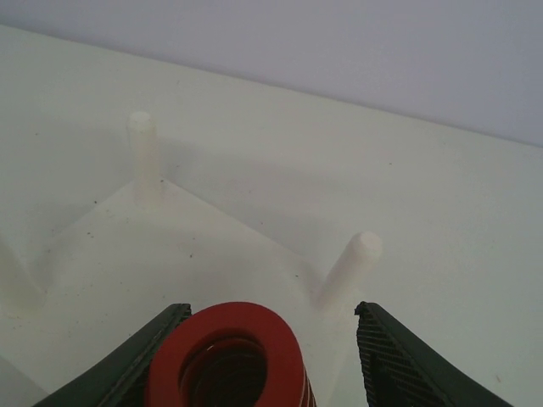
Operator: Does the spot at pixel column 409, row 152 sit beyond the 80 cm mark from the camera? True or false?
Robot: False.
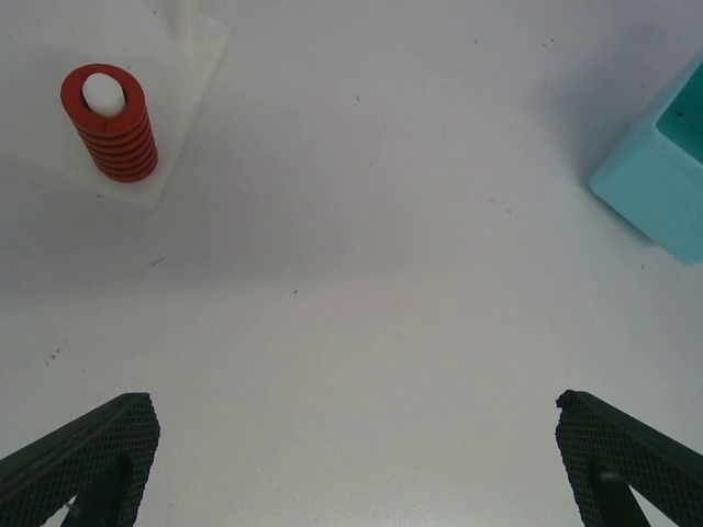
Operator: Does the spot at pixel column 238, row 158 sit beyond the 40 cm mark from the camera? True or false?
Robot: False.
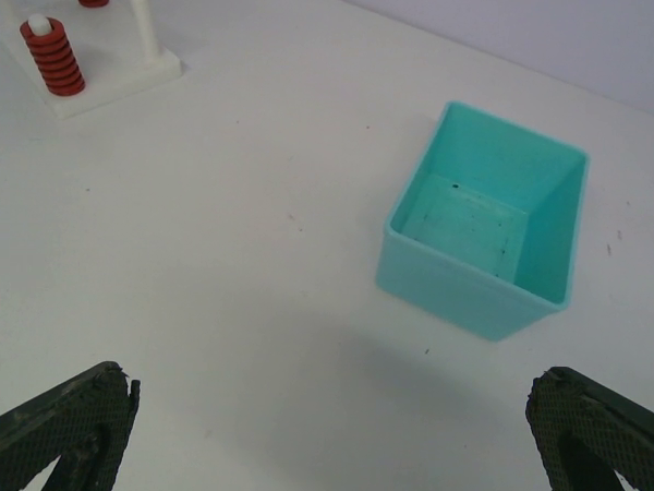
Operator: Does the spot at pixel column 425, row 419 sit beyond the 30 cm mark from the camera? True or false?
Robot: False.
